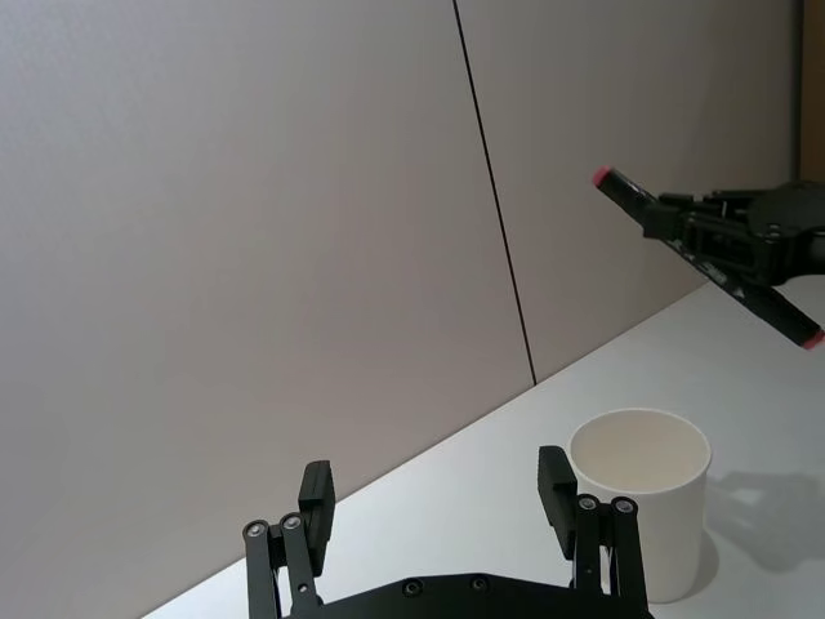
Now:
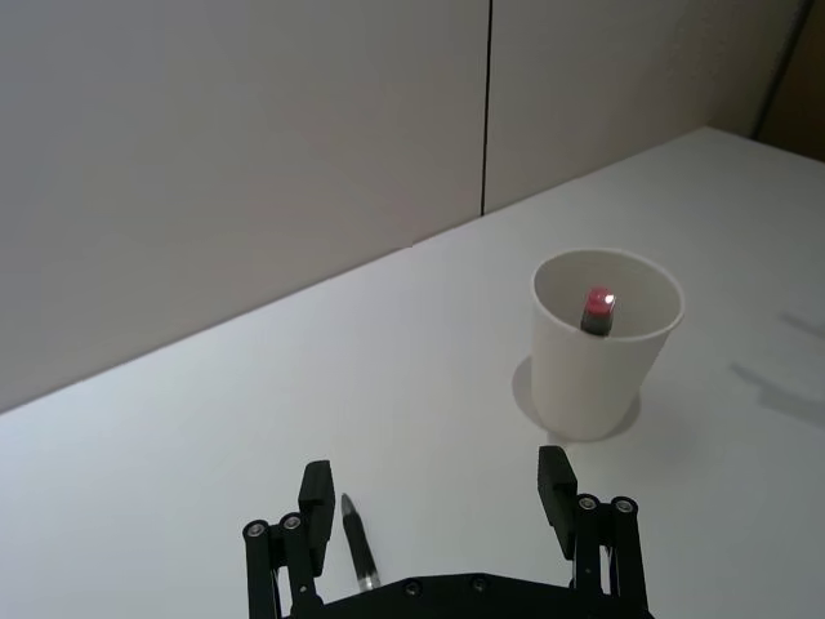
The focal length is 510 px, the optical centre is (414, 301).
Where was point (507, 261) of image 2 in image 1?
[566, 426]
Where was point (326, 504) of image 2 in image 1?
on the gripper
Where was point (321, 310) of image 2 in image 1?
[401, 497]
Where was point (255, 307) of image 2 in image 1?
[344, 502]
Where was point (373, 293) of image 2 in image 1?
[446, 475]
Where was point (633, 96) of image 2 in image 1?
[655, 256]
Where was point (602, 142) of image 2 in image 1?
[638, 300]
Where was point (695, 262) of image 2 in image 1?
[754, 399]
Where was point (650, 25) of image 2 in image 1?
hidden
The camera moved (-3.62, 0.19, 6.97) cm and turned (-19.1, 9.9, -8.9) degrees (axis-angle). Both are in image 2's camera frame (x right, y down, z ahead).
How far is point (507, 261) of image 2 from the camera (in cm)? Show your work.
Same point in image 1: (566, 426)
Lens distortion: small
Without the rotation = (566, 426) rotated by (19.1, -9.9, 8.9) degrees = (464, 266)
Shift in x = 464 - 507 = -43 px
Pixels from centre = 464 - 414 = 50 px
Depth = (focal length * move right - pixels from centre * move ahead) / shift = (510 * (-3.62) - 50 * 6.97) / (-43) = (-1846.2 - 348.5) / (-43) = -2194.7 / (-43) = 51.0 cm
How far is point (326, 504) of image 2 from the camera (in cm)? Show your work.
Same point in image 1: it moves with the camera, so can't triangulate
Estimated depth ≈ 17.0 cm
